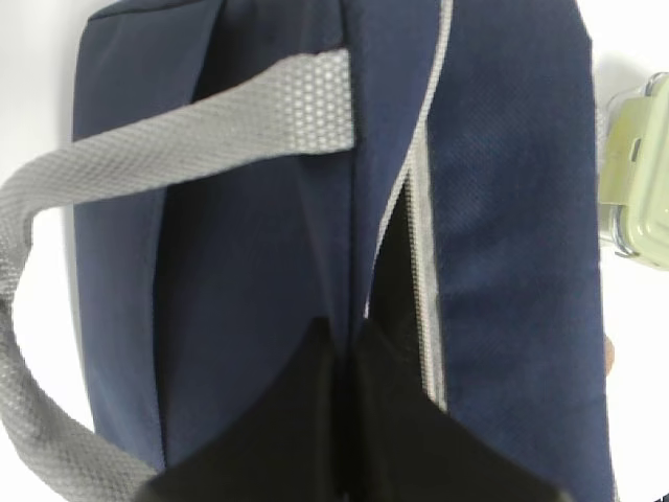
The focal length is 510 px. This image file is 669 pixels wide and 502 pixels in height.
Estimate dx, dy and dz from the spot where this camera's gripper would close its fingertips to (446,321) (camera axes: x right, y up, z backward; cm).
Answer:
(2.4, 1.1, -0.1)

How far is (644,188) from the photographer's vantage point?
14.19 inches

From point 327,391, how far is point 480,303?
5.3 cm

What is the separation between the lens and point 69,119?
0.27 meters

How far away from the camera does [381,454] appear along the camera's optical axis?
0.217 ft

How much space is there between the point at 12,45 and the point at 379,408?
268mm

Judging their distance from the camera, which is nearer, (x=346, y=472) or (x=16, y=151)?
(x=346, y=472)

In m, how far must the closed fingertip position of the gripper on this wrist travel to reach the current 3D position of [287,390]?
0.04

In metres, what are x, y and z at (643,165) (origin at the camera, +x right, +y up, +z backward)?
(0.216, 0.047, -0.363)

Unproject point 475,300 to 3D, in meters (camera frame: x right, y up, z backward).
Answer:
(0.034, -0.016, -0.123)

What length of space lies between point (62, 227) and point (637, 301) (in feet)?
1.52

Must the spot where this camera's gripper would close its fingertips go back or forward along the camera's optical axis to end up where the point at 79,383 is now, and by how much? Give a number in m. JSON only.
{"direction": "forward", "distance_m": 0.155}

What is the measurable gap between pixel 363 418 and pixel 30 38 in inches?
10.47

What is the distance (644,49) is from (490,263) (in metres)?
0.42

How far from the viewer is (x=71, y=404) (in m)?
0.28

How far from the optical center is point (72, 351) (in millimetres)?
273

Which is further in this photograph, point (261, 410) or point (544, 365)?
point (544, 365)

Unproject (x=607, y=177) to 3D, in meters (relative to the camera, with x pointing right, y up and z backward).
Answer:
(0.204, 0.042, -0.388)

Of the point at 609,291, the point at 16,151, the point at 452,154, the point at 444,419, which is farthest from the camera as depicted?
the point at 609,291

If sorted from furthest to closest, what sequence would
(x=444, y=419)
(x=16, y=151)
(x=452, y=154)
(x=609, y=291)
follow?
(x=609, y=291)
(x=16, y=151)
(x=452, y=154)
(x=444, y=419)

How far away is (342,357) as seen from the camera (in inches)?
4.02

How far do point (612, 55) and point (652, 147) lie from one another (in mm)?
104

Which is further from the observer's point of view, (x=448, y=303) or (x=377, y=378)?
(x=448, y=303)

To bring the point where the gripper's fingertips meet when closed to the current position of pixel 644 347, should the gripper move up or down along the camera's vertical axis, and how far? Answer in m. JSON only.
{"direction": "down", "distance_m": 0.073}

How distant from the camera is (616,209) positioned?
0.37m

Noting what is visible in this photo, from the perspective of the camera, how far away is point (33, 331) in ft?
0.87

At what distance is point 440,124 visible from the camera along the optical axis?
119 mm
